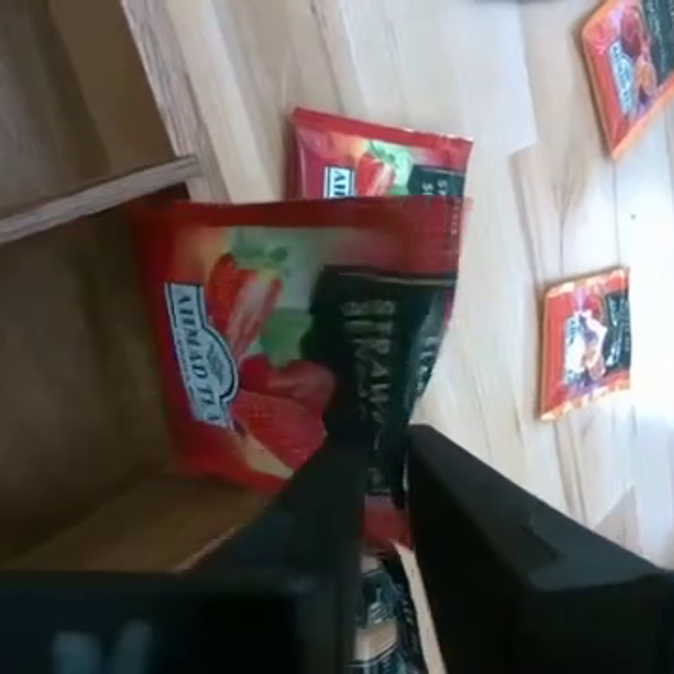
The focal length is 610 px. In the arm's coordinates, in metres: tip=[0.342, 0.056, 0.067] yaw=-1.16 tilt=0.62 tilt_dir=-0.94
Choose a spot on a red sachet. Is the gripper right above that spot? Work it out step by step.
Red sachet: pixel (270, 347)
Where the gripper would land: (206, 355)
Offset right in the image ≈ -0.013 m (measured parallel to the ground, though from here the point appears right of the landing spot)
Offset up in the image ≈ 0.016 m
Image right, in the arm's axes = (cos(yaw), sin(yaw)) = (cos(-1.16), sin(-1.16)) = (0.399, -0.917)
Image up, in the arm's axes = (-sin(yaw), cos(yaw)) = (0.917, 0.399)
Move = offset right × image right + offset up × image up = -0.013 × (0.399, -0.917) + 0.016 × (0.917, 0.399) = (0.009, 0.018) m
Target = tip + move = (0.342, 0.056) + (0.009, 0.018) = (0.351, 0.074) m
Length of the move = √(0.009² + 0.018²) = 0.02012 m
Lined up (within 0.02 m)? 0.02012 ≥ 0.02, so no
